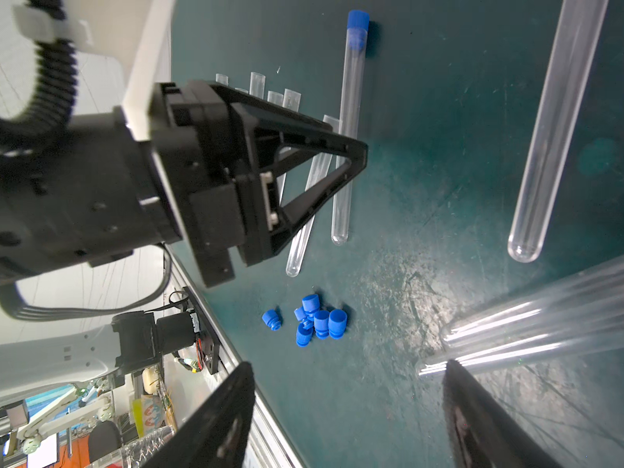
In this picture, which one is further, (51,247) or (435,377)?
(435,377)

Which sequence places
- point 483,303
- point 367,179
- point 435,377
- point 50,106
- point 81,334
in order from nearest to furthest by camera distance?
point 50,106, point 483,303, point 435,377, point 367,179, point 81,334

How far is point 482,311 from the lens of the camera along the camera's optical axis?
0.464 ft

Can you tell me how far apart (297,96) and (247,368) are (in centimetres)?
24.2

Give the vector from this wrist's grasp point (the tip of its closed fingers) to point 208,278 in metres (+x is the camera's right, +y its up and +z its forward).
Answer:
(-0.055, 0.031, 0.021)

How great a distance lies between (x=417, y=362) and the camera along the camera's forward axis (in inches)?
6.96

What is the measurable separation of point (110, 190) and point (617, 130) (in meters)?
0.207

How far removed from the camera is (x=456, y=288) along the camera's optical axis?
0.501 ft

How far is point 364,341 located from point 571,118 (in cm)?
18.7

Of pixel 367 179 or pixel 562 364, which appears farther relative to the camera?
pixel 367 179

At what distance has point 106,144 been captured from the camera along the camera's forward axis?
0.107 metres

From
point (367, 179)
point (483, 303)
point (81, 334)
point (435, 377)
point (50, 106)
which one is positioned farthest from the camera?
point (81, 334)

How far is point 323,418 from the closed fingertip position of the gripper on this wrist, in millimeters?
206

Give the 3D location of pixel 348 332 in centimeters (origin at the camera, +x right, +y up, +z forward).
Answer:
(3.3, -8.0, 22.9)

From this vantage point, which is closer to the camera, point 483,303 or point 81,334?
point 483,303

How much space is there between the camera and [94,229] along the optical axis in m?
0.112

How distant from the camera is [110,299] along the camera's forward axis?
72.6cm

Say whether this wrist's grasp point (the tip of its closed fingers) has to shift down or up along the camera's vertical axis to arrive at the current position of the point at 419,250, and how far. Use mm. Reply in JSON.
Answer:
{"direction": "up", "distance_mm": 38}

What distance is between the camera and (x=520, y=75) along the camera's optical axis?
120 mm

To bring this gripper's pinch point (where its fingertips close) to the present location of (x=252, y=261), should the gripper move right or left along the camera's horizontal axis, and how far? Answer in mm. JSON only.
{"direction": "left", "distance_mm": 40}

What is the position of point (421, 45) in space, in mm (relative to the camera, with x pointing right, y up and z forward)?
(72, 115, 161)

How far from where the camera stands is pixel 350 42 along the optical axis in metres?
0.199

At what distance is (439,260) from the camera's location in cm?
16.0

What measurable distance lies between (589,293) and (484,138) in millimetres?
86

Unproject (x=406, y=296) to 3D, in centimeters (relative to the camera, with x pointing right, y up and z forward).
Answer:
(6.8, -4.2, 18.1)

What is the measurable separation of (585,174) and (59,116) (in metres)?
0.209

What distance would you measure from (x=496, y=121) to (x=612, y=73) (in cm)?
4.5
